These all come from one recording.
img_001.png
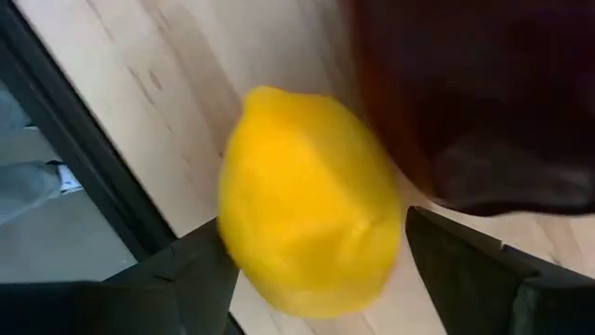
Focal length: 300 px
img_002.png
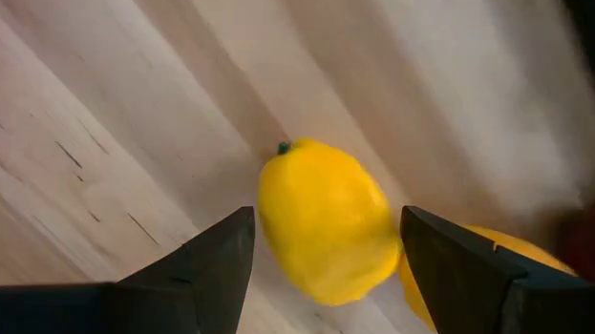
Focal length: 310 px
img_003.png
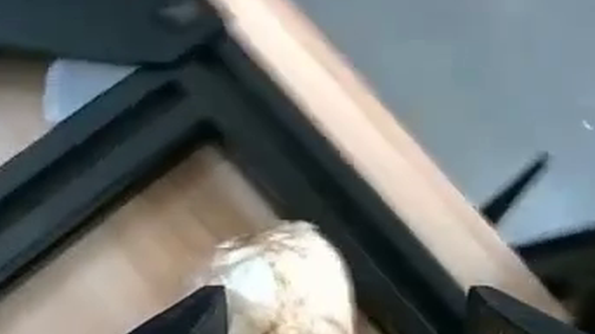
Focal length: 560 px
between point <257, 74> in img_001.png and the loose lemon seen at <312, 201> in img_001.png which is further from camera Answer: Point <257, 74> in img_001.png
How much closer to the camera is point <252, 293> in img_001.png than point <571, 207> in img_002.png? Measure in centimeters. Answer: 2.8 cm
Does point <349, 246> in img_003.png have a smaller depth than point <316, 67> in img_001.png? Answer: No
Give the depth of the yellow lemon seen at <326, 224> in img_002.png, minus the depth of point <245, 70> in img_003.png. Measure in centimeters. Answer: -5.6 cm
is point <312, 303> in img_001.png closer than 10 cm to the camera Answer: Yes
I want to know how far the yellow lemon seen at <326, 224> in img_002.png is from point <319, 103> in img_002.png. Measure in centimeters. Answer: 5.4 cm
